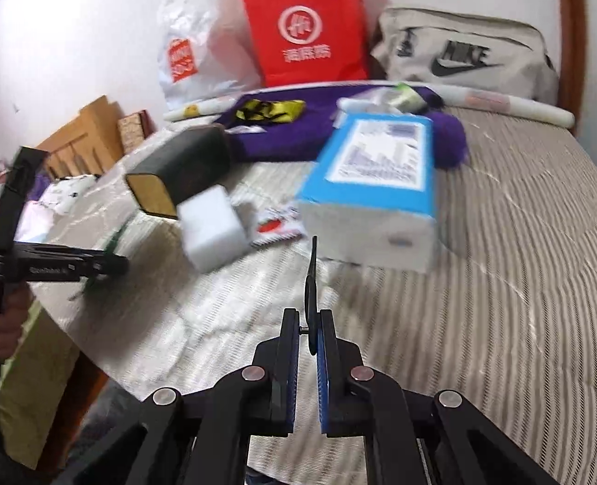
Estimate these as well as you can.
Query: What distance is point (383, 122) from the camera at?
Result: approx. 9.6 inches
Query: Let me know the depth of point (218, 63).
Result: approx. 20.1 inches
Query: Which is closer to where the photo was taken from, point (350, 407) or point (270, 243)?
Result: point (350, 407)
Query: How far into the scene is point (258, 71), counting from the camera?
Result: approx. 22.7 inches
